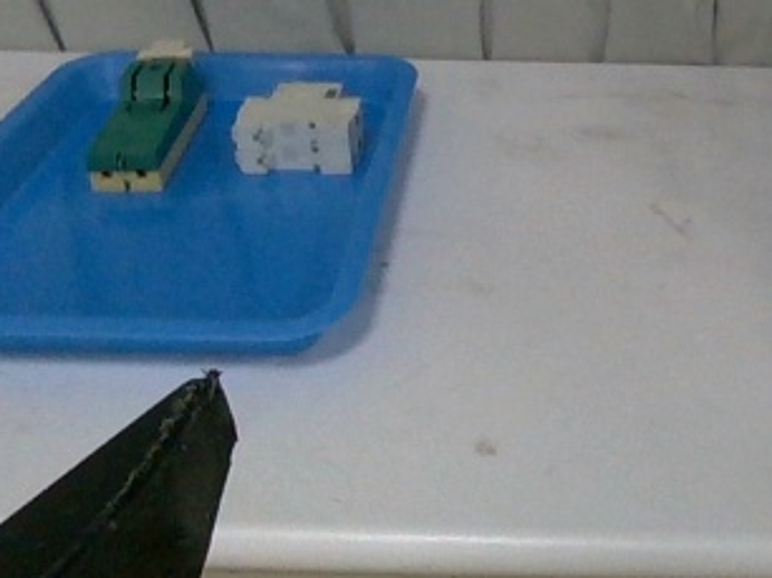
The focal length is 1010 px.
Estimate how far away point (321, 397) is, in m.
0.471
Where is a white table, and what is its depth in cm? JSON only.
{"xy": [606, 314], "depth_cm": 52.7}
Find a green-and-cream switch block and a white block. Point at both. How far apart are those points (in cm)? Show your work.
Green-and-cream switch block: at (147, 117), depth ≈ 64.6 cm
White block: at (296, 127), depth ≈ 62.0 cm
Offset across the image ≈ 10.3 cm
Depth offset = 64.6 − 62.0 = 2.6 cm
Distance = √(offset across the image² + depth offset²) = √(10.3² + 2.6²) = 10.6 cm
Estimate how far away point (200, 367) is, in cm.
48.5
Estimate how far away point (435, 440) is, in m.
0.448
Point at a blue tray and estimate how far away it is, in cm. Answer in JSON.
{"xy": [29, 278], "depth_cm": 54.6}
